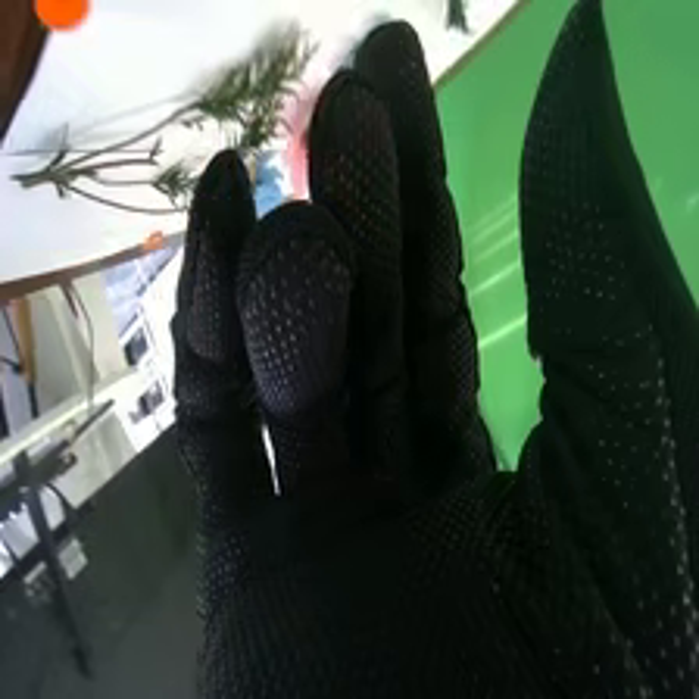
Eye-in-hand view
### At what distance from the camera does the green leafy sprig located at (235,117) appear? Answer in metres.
The green leafy sprig located at (235,117) has a depth from the camera of 0.21 m.

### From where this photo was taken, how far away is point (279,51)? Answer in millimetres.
The range from the camera to point (279,51) is 190 mm.

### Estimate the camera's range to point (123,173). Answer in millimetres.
Point (123,173) sits 191 mm from the camera.

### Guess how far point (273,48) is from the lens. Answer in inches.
Relative to the camera, point (273,48) sits at a depth of 7 in.

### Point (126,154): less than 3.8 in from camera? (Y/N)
N

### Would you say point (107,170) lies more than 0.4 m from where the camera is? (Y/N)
N

